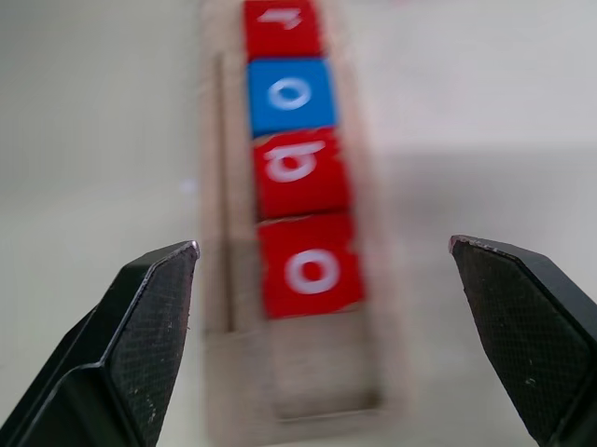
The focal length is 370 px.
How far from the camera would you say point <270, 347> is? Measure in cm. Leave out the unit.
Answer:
11.3
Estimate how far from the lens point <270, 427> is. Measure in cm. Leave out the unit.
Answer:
10.6
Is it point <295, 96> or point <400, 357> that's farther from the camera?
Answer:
point <295, 96>
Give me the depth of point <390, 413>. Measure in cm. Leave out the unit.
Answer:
10.8
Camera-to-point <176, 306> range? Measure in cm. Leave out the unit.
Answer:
8.3
